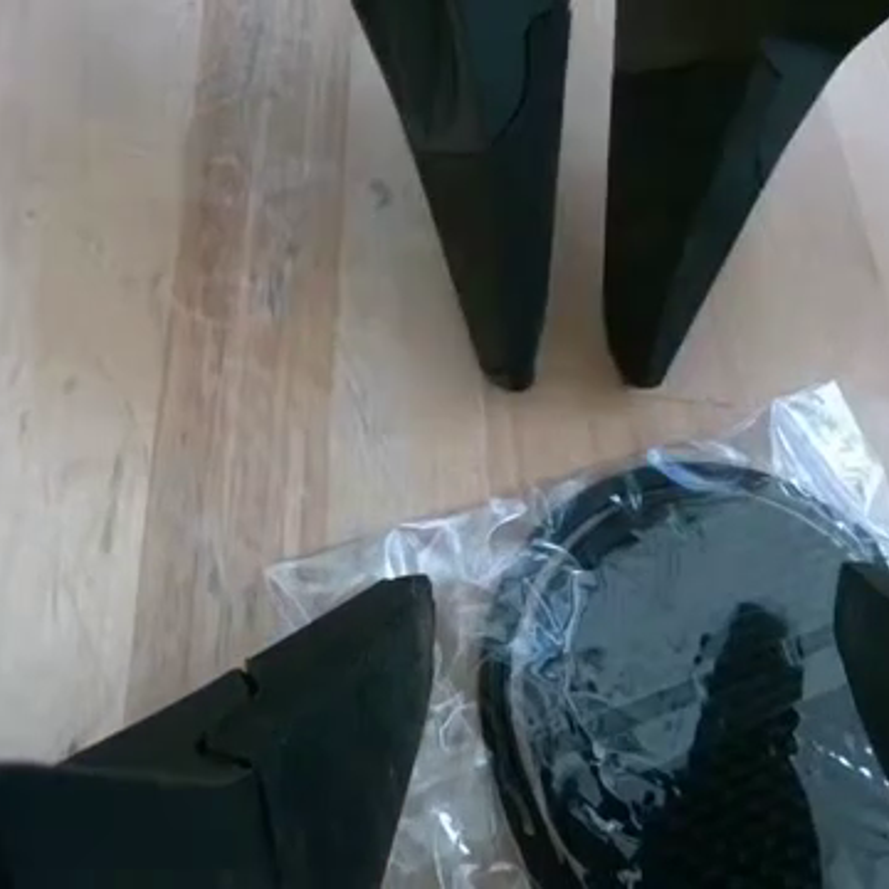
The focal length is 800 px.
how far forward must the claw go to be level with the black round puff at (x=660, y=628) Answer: Looks like 1.1 centimeters.
